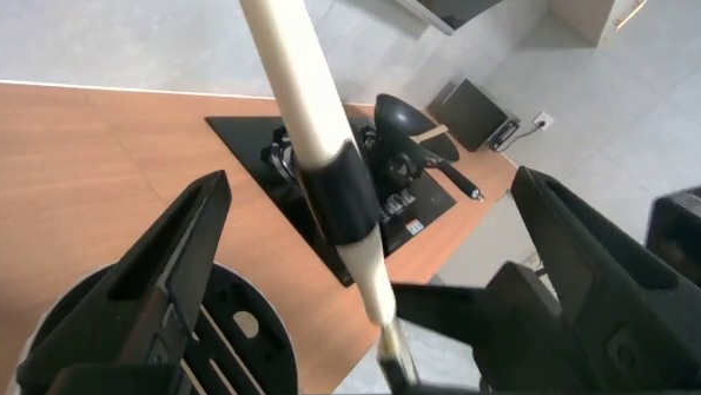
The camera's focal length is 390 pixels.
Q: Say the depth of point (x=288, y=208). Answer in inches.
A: 27.5 inches
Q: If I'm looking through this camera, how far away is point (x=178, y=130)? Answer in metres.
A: 0.651 metres
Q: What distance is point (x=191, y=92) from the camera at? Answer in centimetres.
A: 76.6 centimetres
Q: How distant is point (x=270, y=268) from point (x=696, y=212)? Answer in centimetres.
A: 50.6 centimetres
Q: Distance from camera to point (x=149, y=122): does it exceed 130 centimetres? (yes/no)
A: No
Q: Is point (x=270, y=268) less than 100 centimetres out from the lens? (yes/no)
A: Yes
